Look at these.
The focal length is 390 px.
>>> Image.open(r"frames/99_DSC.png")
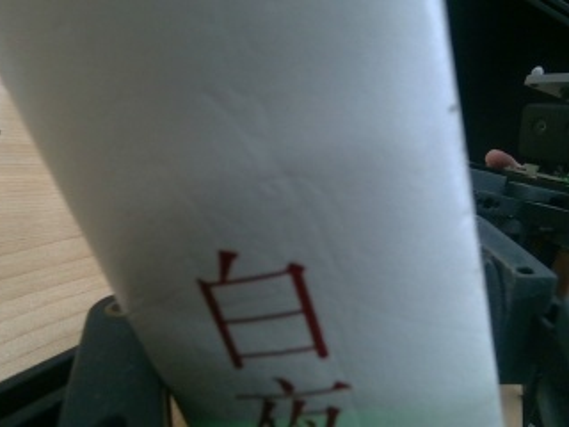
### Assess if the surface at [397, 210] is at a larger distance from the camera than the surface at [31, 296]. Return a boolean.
False

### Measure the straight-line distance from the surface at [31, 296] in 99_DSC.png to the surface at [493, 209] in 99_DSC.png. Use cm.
20.2

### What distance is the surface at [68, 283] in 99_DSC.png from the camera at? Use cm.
17.5

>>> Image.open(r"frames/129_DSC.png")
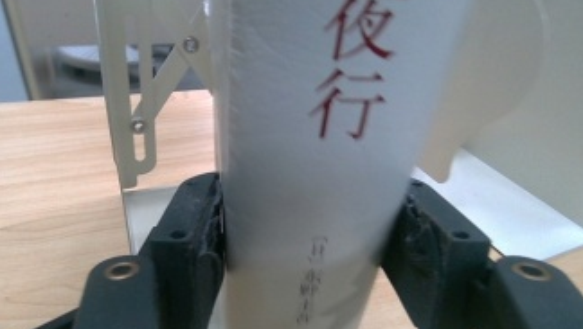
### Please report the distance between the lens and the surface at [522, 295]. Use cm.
6.3

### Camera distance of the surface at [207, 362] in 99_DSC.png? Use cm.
5.5

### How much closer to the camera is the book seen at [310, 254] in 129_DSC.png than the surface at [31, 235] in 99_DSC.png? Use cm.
10.5

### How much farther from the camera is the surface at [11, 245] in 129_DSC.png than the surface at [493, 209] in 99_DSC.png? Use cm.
3.6

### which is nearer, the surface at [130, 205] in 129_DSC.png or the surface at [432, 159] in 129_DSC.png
surface at [130, 205] in 129_DSC.png

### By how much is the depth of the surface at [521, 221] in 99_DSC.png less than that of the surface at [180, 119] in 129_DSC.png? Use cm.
18.9

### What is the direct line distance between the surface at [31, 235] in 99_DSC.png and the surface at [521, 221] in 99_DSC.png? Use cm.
22.6

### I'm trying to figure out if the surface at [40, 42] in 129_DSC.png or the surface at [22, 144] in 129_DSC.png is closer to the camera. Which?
surface at [22, 144] in 129_DSC.png

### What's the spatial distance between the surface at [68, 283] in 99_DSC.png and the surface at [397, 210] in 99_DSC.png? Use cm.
16.9

